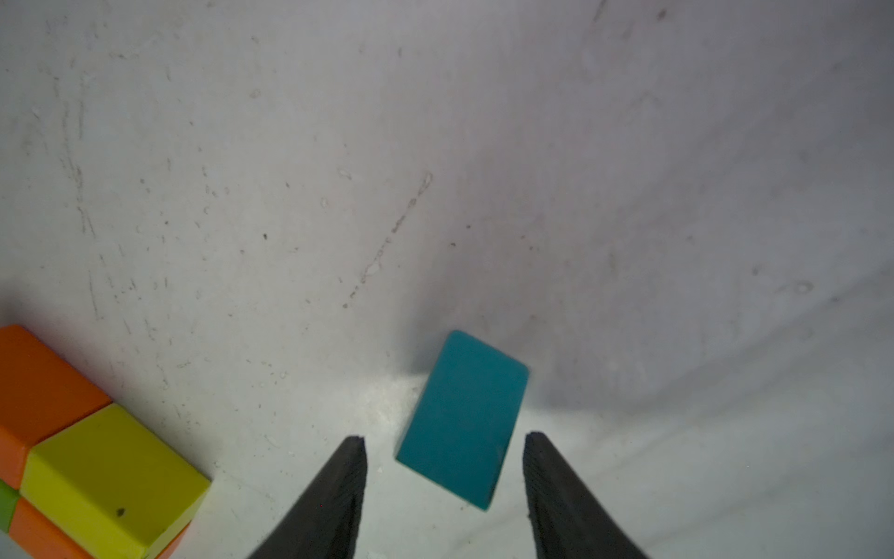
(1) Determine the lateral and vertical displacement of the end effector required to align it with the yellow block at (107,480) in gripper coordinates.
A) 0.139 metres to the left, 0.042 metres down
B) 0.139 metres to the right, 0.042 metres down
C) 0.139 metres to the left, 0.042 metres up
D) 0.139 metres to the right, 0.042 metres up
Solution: A
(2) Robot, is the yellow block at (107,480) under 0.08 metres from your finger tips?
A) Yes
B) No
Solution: B
